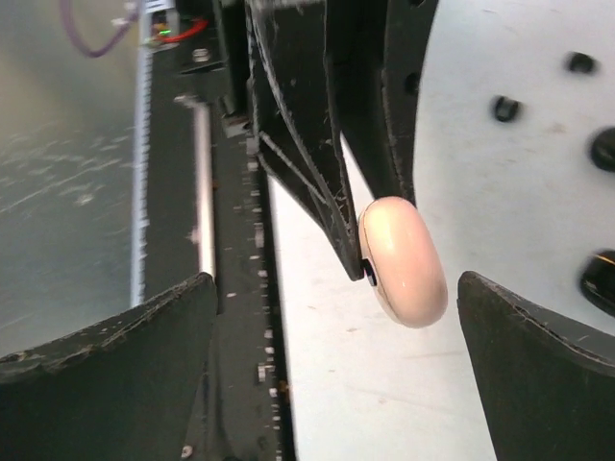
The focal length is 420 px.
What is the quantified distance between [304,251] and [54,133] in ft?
1.111

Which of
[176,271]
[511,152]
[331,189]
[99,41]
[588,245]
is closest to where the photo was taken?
[331,189]

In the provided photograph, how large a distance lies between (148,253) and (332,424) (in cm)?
23.2

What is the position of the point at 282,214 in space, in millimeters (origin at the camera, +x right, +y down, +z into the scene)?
(-23, -15, 391)

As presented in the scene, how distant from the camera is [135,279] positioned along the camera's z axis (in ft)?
1.314

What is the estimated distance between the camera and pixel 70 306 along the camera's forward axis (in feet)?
1.338

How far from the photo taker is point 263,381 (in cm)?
34.0

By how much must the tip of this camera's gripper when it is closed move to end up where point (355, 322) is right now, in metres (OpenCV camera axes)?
(0.030, 0.058, 0.191)

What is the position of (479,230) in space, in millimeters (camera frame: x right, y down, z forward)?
(145, 0, 339)

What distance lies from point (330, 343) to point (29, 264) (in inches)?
12.64

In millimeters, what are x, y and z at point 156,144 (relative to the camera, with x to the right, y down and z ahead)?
(-160, -91, 451)

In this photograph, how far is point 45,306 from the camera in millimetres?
415

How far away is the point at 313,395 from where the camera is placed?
1.078ft

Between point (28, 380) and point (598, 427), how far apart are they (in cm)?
9.0

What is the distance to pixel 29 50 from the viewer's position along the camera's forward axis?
0.559 m

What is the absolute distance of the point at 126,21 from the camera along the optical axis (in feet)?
1.753

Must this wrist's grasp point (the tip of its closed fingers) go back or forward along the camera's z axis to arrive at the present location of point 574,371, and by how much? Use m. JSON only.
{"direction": "back", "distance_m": 0.078}

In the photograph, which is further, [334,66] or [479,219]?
[479,219]

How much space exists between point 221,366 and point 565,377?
316 millimetres

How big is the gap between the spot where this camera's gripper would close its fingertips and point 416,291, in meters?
0.030

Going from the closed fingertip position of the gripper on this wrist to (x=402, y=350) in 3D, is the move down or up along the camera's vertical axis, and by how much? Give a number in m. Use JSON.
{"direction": "down", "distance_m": 0.077}

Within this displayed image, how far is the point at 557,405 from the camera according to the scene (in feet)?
0.253

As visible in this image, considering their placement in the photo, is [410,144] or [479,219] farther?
[479,219]

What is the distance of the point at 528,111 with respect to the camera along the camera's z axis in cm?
36.4

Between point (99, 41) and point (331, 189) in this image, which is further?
point (99, 41)

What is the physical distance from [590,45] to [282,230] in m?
0.340

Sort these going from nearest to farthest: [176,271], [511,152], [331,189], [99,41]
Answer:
[331,189] < [511,152] < [176,271] < [99,41]
